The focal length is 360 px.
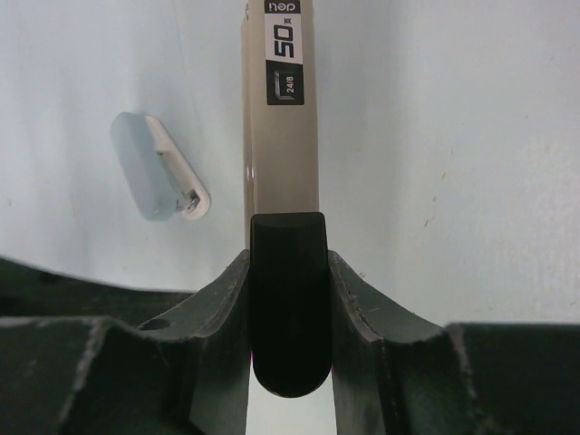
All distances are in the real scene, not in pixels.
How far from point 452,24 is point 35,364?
24.6 centimetres

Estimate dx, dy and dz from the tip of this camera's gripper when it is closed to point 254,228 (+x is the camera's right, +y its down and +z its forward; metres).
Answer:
(-0.012, -0.014, -0.031)

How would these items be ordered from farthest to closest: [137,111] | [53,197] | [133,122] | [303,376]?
[53,197]
[137,111]
[133,122]
[303,376]

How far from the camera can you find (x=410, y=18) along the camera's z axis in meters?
0.217

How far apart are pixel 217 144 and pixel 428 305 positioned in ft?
0.671

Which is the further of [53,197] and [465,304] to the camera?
[53,197]

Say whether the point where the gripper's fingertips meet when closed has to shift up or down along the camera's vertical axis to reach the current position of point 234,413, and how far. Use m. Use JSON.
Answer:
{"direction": "down", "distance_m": 0.036}

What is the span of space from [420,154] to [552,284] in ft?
0.343

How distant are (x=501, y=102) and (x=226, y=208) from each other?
211 millimetres

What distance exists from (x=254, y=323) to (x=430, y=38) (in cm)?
19.7

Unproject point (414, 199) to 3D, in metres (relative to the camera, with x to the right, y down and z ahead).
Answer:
(0.077, -0.013, 0.227)

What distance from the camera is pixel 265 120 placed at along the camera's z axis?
0.128 metres

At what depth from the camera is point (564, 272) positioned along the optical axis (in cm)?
19.3

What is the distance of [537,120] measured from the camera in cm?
19.1

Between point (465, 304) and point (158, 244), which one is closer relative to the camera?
point (465, 304)

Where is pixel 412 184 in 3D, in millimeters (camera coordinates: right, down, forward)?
(76, -23, 227)

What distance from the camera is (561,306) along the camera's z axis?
0.641ft

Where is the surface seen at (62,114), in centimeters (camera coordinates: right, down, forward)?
(-26.6, -12.0, 40.1)

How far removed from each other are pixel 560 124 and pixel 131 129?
11.89 inches

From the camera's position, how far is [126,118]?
30.3 centimetres

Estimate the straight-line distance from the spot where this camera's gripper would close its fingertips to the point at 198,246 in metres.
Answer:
0.192

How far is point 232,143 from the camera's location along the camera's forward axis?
291 mm

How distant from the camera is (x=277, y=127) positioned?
5.05 inches

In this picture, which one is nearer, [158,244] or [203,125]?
[203,125]

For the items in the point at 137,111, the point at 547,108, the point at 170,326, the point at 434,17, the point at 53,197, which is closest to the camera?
the point at 170,326

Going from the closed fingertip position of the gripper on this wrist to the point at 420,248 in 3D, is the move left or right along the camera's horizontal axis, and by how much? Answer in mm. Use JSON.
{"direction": "right", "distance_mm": 83}

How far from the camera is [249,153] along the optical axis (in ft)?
0.421
